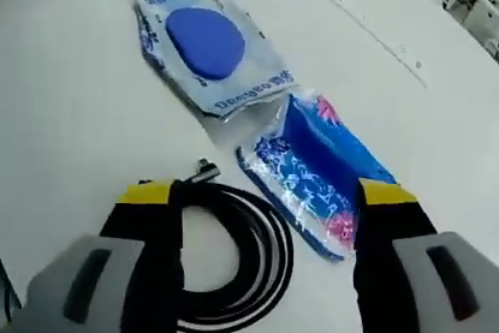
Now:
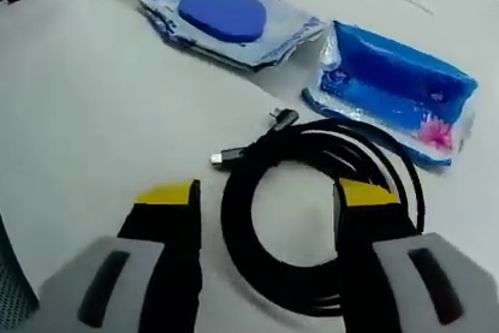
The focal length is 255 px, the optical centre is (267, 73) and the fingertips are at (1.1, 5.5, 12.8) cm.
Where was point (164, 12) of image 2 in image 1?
[151, 22]
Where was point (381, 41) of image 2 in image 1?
[327, 127]
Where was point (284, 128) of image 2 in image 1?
[201, 181]
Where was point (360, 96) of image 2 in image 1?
[288, 170]
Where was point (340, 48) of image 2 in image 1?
[287, 120]
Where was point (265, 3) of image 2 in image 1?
[247, 39]
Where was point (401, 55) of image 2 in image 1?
[337, 148]
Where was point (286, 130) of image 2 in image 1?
[201, 184]
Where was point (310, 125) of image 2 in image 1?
[224, 187]
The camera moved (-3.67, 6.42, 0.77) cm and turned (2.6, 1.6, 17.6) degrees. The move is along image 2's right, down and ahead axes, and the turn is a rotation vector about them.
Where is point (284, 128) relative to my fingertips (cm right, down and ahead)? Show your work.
Same point in image 1: (201, 181)
Lens distortion: too large to triangulate
Estimated depth ≈ 15.7 cm
Right of the camera = (x - centre x) × depth / focal length = (284 - 267) × 15.7 / 255 = 1.0 cm
Down from the camera = (y - centre y) × depth / focal length = (128 - 73) × 15.7 / 255 = 3.4 cm
From the fingertips = (right, down, depth) - fingertips = (1.0, 3.4, 15.7) - (1.1, 5.5, 12.8) = (-0.1, -2.1, 2.9) cm
Would closing now pinch that exact spot? no
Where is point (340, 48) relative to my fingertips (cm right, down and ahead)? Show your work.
Same point in image 1: (287, 120)
Lens distortion: small
Without the rotation = (287, 120) rotated by (-2.6, -1.6, -17.6) degrees = (295, 125)
Parallax in y = 125 - 48 = 77 px
Pixels from centre = 125 - 73 = 52 px
Depth = (focal length × move down - pixels from centre × move ahead) / parallax = (255 × 6.42 - 52 × 0.77) / 77 = (1637.1 - 40.04) / 77 = 1597.06 / 77 = 20.7 cm
Right of the camera ≈ 6.2 cm
Down from the camera ≈ -2.1 cm
From the fingertips = (right, down, depth) - fingertips = (6.2, -2.1, 20.7) - (1.1, 5.5, 12.8) = (5.1, -7.6, 7.9) cm
Would closing now pinch that exact spot? no
